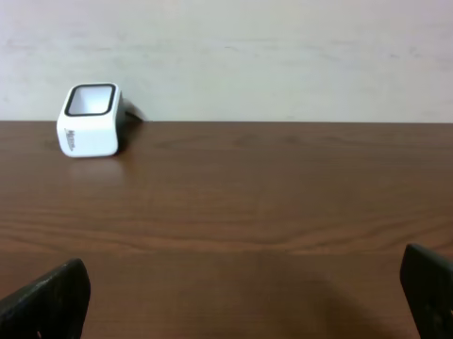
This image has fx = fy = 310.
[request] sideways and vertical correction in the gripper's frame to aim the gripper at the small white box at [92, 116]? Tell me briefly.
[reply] Go 220 millimeters left and 48 millimeters down.
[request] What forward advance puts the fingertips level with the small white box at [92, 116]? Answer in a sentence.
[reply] Along the gripper's pointing direction, the small white box at [92, 116] lies ahead of the fingertips by 376 millimeters.
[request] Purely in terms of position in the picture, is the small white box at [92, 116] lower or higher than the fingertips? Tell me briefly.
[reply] In the picture, the small white box at [92, 116] appears higher than the fingertips.
